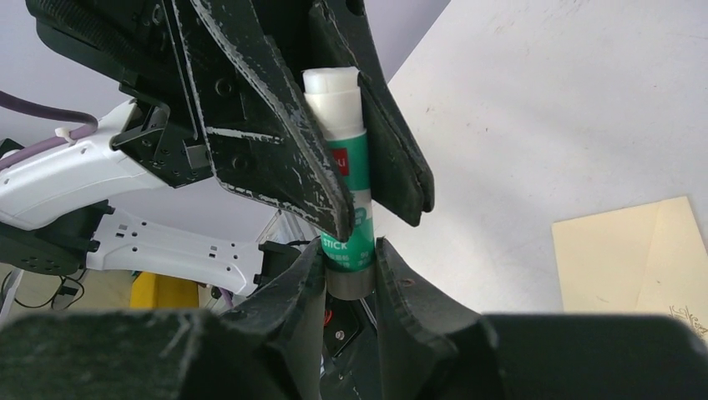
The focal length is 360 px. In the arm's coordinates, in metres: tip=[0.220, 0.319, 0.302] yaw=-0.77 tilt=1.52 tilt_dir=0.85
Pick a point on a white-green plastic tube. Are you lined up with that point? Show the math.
White-green plastic tube: pixel (332, 93)
Going straight down, the gripper lands at: (351, 246)
Error right in the image ~ 0.041 m (measured parallel to the ground, though from here the point appears left of the landing spot)
Error up in the image ~ 0.016 m
Image right, in the arm's axes = (cos(yaw), sin(yaw)) = (cos(-0.77), sin(-0.77)) = (0.718, -0.696)
Image up, in the arm's axes = (-sin(yaw), cos(yaw)) = (0.696, 0.718)
Move = error right * image right + error up * image up = 0.041 * (0.718, -0.696) + 0.016 * (0.696, 0.718) = (0.041, -0.017) m
Goal = tip + move = (0.220, 0.319) + (0.041, -0.017) = (0.261, 0.302) m
Distance to move = sqrt(0.041**2 + (-0.017)**2) = 0.044 m
Lined up (within 0.02 m)? 0.044 >= 0.02, so no
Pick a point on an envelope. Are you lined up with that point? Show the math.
Envelope: pixel (630, 250)
Going straight down, the gripper lands at: (351, 246)
Error right in the image ~ 0.068 m
Error up in the image ~ 0.080 m
Image right, in the arm's axes = (cos(yaw), sin(yaw)) = (cos(-0.77), sin(-0.77)) = (0.718, -0.696)
Image up, in the arm's axes = (-sin(yaw), cos(yaw)) = (0.696, 0.718)
Move = error right * image right + error up * image up = 0.068 * (0.718, -0.696) + 0.080 * (0.696, 0.718) = (0.105, 0.010) m
Goal = tip + move = (0.220, 0.319) + (0.105, 0.010) = (0.325, 0.329) m
Distance to move = sqrt(0.105**2 + 0.010**2) = 0.105 m
Lined up (within 0.02 m)? 0.105 >= 0.02, so no
